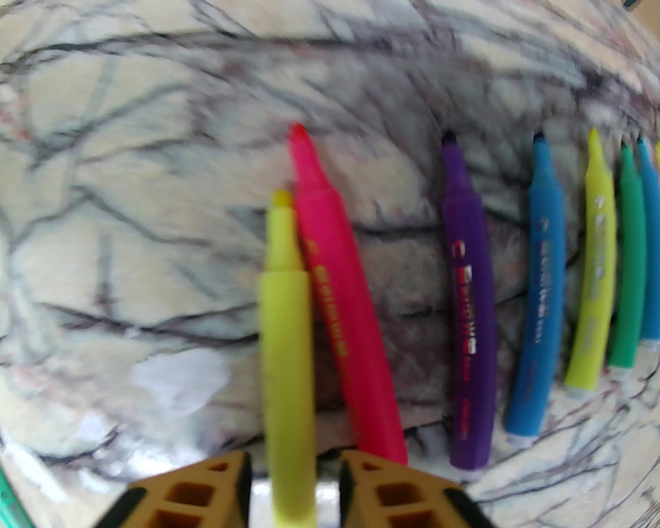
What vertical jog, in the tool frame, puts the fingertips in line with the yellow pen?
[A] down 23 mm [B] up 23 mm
[B] up 23 mm
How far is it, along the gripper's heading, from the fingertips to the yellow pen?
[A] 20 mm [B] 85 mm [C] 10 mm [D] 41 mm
[A] 20 mm
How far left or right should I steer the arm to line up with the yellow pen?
left 5 mm
